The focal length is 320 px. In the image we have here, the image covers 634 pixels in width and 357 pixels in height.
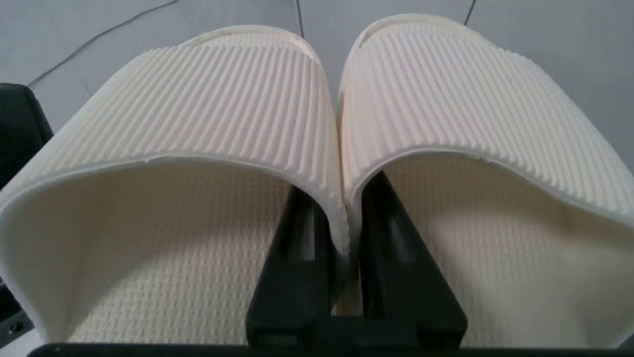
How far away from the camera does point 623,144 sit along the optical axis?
0.224 meters

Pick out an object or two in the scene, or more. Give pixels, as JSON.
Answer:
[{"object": "white slippers", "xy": [198, 129]}]

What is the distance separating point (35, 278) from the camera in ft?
0.327

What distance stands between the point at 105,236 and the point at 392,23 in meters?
0.164

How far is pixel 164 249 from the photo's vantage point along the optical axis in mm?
115

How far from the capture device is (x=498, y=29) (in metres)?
0.255

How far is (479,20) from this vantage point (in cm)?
26.6

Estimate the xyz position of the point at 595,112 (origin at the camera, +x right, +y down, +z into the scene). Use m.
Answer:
(0.200, -0.045, 0.228)

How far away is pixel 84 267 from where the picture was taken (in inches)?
4.58

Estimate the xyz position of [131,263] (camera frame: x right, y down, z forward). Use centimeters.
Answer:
(-6.6, 3.1, 11.5)

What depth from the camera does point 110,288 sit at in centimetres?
11.0

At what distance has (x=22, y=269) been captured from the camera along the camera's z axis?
0.308 ft
